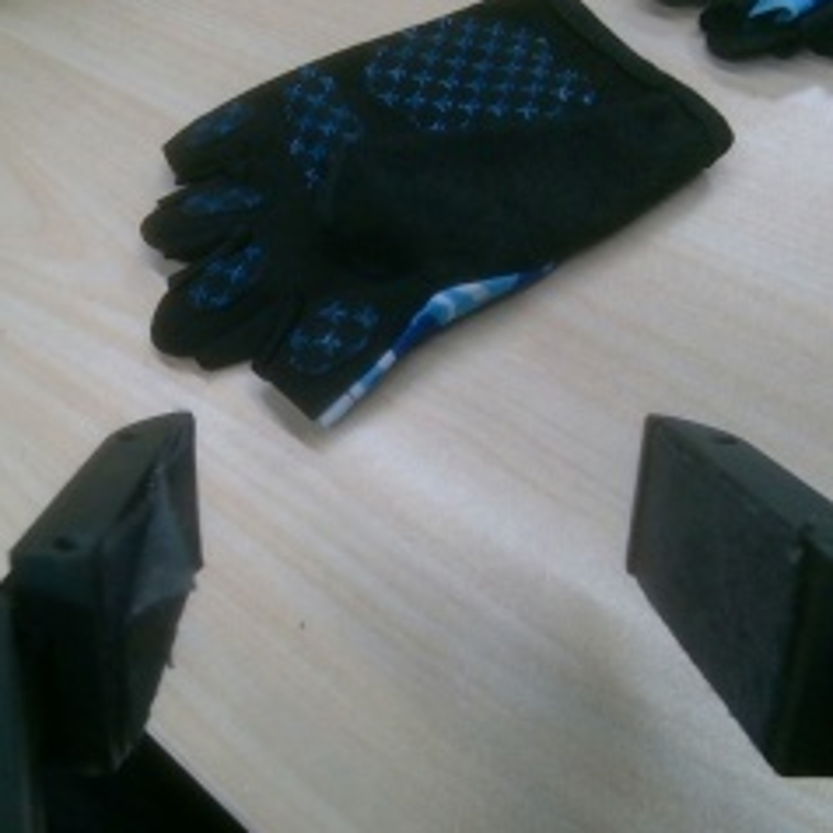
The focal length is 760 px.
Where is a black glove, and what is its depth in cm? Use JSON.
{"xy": [428, 187], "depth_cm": 16.6}
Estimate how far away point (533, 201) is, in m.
0.17
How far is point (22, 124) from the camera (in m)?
0.21
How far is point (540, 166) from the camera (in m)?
0.17
